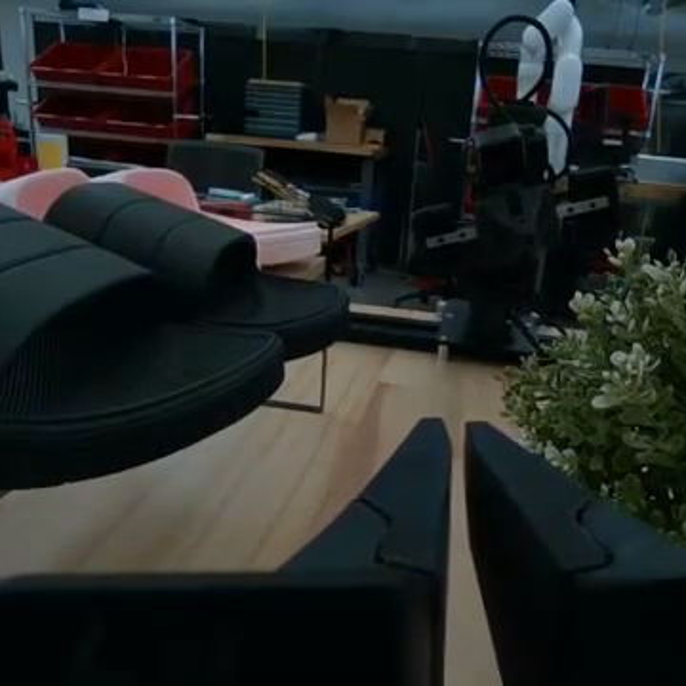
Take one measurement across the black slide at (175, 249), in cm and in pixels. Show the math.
True size ≈ 13.4 cm
Opposite edges: (75, 189), (331, 344)
Size in the image = sqrt((331 - 75)^2 + (344 - 189)^2) = 299 px
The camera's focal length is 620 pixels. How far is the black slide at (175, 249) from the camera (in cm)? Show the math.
Depth = focal length * true size / size in the image = 620 * 13.4 / 299 = 27.8 cm
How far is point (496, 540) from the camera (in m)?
0.084
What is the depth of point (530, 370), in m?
0.284
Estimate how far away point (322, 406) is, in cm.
59.9
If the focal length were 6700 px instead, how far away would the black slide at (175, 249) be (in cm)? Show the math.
Depth = focal length * true size / size in the image = 6700 * 13.4 / 299 = 300.3 cm
